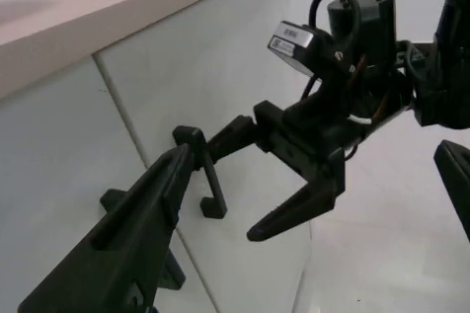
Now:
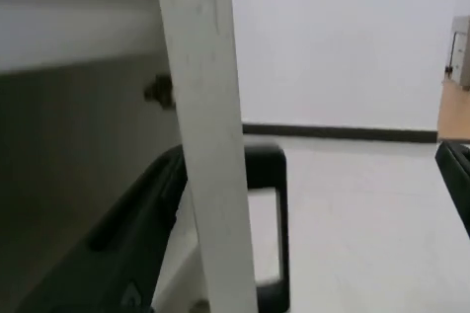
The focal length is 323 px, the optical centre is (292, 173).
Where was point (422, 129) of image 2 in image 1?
hidden
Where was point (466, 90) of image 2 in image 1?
out of view
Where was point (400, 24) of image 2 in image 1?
out of view
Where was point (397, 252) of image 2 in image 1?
hidden
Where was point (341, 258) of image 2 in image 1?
[388, 171]
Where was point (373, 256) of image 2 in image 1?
[418, 169]
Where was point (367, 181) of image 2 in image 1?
hidden
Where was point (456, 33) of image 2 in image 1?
out of view
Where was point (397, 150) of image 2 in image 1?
hidden
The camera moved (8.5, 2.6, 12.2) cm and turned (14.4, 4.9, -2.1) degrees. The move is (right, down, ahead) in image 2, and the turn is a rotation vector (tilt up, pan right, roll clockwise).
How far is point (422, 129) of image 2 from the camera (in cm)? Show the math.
Match in image 1: hidden, so can't triangulate
Depth ≈ 194.9 cm
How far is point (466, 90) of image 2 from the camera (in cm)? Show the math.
Match in image 1: out of view, so can't triangulate
Depth ≈ 301.5 cm
